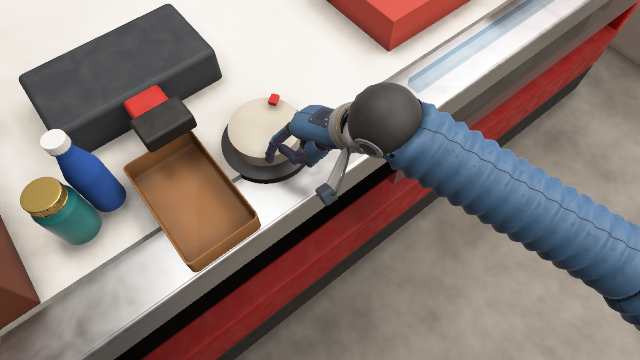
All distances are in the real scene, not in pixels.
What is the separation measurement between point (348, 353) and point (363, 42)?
3.497 ft

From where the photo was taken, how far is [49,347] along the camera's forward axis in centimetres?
64.4

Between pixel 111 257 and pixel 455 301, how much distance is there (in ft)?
4.113

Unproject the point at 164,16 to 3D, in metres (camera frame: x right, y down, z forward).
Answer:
(-0.307, -0.322, 0.856)

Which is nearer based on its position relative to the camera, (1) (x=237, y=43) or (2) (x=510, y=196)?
(2) (x=510, y=196)

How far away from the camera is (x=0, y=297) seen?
0.593 meters

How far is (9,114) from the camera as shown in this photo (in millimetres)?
839

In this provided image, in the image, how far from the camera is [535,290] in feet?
5.234

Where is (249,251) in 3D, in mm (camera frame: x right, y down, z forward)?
(-121, 123, 746)

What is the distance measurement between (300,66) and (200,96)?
209 millimetres

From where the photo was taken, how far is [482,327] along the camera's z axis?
1536 mm

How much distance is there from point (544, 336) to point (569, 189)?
1275 mm

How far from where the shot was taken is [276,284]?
1.240 m

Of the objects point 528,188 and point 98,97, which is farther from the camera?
point 98,97

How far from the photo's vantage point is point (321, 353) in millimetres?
1504

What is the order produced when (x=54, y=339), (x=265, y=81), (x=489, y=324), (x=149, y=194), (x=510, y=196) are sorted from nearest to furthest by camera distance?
1. (x=510, y=196)
2. (x=54, y=339)
3. (x=149, y=194)
4. (x=265, y=81)
5. (x=489, y=324)

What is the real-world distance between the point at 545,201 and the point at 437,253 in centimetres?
125.5

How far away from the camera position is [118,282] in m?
0.690

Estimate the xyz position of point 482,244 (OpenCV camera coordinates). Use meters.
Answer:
(0.631, 0.250, 1.685)

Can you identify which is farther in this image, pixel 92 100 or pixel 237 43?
pixel 237 43

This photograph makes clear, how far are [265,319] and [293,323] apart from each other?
0.211 meters

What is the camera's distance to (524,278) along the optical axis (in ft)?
5.307

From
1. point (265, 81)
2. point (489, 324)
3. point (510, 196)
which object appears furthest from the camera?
point (489, 324)
